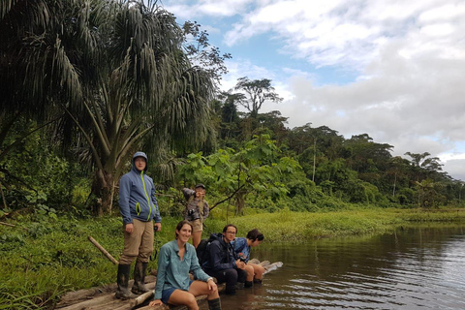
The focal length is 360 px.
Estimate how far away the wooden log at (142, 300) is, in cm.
458.2
